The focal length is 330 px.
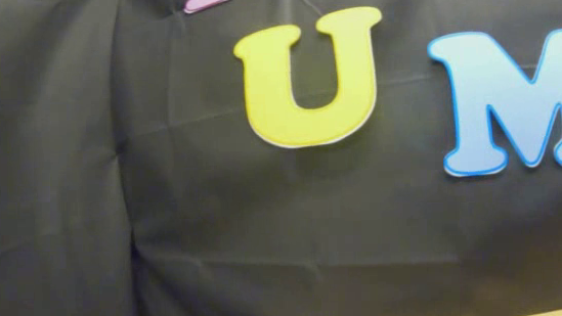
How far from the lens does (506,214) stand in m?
0.551

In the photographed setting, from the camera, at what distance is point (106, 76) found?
1017mm

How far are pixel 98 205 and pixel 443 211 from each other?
0.981 meters

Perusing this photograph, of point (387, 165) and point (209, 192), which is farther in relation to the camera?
point (209, 192)

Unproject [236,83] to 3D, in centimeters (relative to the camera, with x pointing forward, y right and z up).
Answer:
(80.7, -11.7, 21.3)

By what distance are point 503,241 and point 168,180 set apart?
0.876 metres

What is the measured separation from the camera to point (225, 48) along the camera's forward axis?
0.824 metres

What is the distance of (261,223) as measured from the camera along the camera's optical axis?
78.5 cm

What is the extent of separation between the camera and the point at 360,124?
68.3 cm

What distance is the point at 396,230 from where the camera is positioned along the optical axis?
2.140 ft

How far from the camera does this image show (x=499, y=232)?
1.830 feet

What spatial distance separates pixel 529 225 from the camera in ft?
1.731

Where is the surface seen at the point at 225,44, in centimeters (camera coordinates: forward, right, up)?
(82.5, -16.0, 34.3)

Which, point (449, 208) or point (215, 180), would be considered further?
point (215, 180)

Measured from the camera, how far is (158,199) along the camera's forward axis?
92.7 centimetres

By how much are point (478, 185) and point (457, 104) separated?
198 mm

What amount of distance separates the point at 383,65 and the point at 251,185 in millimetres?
436

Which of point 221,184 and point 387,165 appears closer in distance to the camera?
point 387,165

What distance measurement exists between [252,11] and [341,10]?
240 mm

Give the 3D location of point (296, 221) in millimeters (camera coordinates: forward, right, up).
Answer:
(747, 33, -166)

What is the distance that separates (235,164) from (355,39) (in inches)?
17.14
